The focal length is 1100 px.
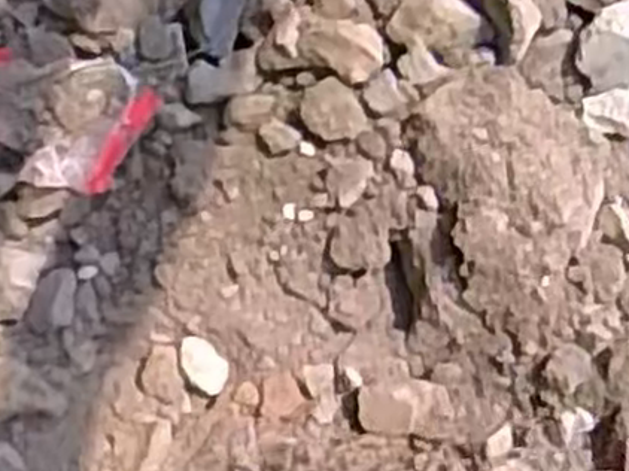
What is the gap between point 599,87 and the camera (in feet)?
2.71

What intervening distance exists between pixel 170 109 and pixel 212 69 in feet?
0.14

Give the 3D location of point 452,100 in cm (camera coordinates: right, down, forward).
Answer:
(9.1, -8.9, 72.4)

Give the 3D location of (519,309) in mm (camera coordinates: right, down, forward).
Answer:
(126, 45, 677)

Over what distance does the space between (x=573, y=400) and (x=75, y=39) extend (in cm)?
42.7

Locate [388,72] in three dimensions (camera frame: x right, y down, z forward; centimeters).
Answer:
(5.0, -11.1, 74.3)

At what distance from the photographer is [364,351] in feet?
2.44

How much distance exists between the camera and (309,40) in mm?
742

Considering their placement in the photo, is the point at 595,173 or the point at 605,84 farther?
the point at 605,84

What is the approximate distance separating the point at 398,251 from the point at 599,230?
0.13 meters

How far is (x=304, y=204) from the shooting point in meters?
0.74

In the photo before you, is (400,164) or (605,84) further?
(605,84)

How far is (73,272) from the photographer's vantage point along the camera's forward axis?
0.77m

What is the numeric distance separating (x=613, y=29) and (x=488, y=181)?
0.633ft

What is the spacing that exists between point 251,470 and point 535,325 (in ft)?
0.66

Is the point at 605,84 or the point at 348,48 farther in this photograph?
the point at 605,84

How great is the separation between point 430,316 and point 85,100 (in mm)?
271

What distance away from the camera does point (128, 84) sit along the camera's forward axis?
767 mm

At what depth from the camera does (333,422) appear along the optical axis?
0.72 metres

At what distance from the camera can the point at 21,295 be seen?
29.63 inches

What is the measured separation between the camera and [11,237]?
30.39 inches
